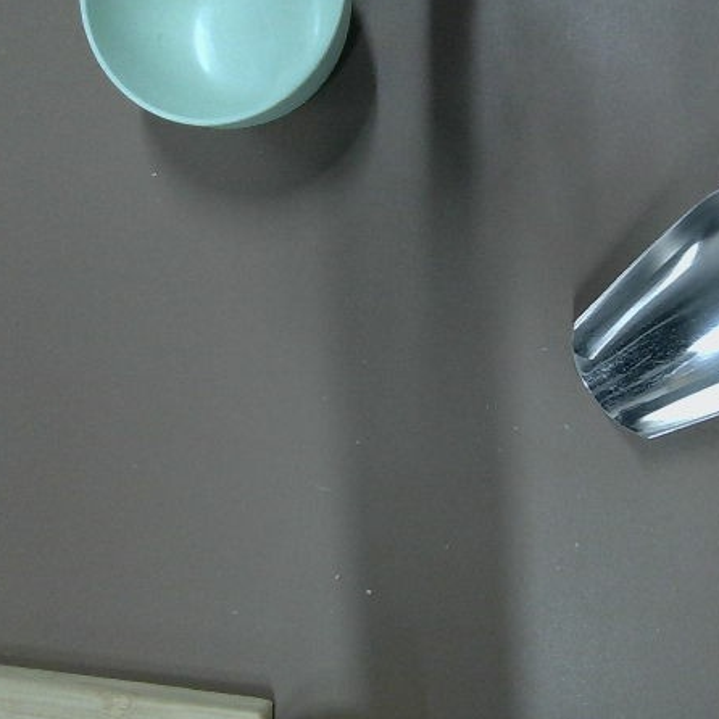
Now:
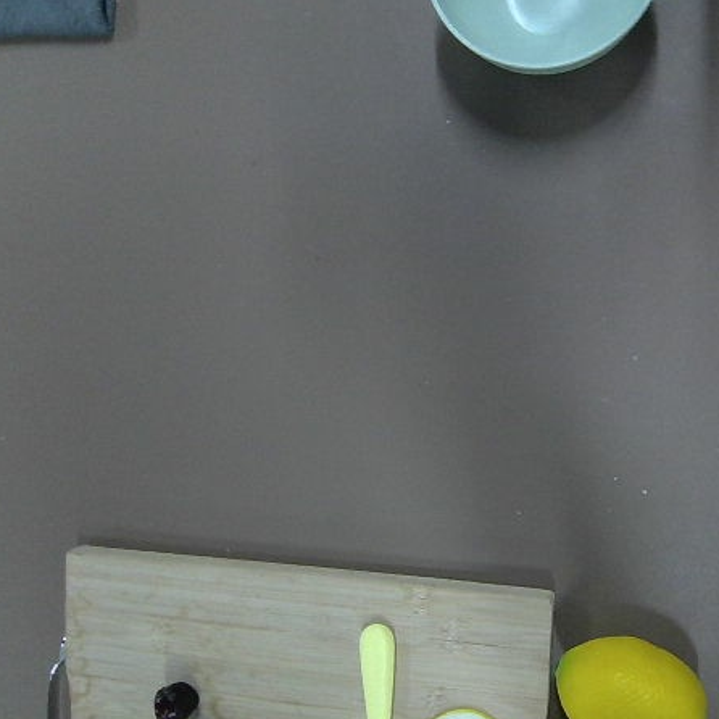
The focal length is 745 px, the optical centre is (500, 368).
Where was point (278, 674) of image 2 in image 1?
out of view
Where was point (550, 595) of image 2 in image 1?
[262, 706]
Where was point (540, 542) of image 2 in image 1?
[258, 644]
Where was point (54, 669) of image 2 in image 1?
out of view
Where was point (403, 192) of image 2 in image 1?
[107, 252]
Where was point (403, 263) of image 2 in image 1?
[108, 331]
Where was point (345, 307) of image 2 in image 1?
[47, 379]
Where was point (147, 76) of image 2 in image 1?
out of view
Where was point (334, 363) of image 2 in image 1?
[36, 441]
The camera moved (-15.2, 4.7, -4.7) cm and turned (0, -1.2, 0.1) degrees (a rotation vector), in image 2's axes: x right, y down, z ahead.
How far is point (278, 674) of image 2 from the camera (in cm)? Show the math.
Same point in image 1: out of view, so can't triangulate
Depth ≈ 48.2 cm
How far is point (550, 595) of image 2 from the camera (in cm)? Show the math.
Same point in image 1: (262, 706)
Lens distortion: small
Without the rotation = (262, 706) rotated by (0, 1.2, -0.1) degrees = (280, 704)
Shift in x = 280 - 550 = -270 px
Pixels from centre = 280 - 500 = -220 px
Depth = (focal length · move right - pixels from centre · move ahead) / shift = (745 · (-15.2) - (-220) · (-4.7)) / (-270) = (-11324 - 1034) / (-270) = -12358 / (-270) = 45.8 cm
